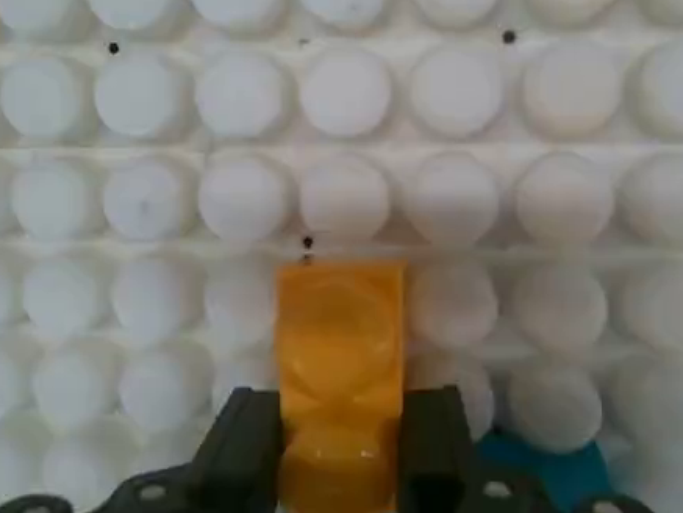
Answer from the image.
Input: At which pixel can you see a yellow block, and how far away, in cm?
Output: 336,383, 12.9 centimetres
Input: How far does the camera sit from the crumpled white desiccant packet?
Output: I don't see a crumpled white desiccant packet.
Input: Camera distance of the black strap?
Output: I can't find the black strap in this picture.
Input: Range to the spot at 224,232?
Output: Roughly 18.6 centimetres from the viewpoint.
